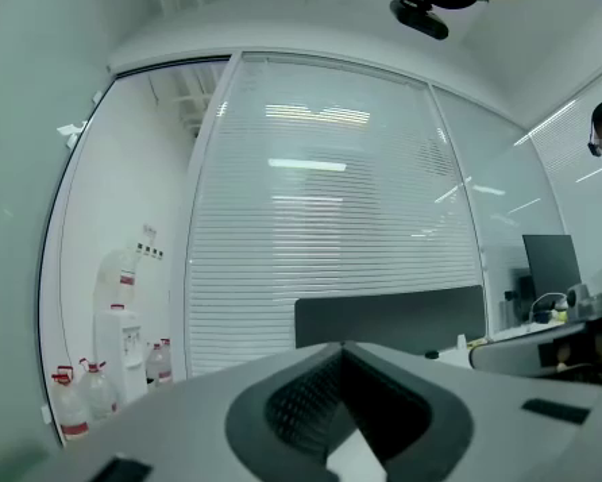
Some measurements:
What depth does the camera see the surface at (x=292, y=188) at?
The surface at (x=292, y=188) sits about 0.778 metres away.
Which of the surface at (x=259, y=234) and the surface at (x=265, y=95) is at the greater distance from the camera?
Probably the surface at (x=265, y=95).
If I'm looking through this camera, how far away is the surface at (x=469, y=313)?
Approximately 0.633 metres.
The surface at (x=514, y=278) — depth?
Somewhere near 0.723 metres.
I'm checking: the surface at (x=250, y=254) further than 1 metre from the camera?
Nope.
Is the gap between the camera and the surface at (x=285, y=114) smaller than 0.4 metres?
Nope.
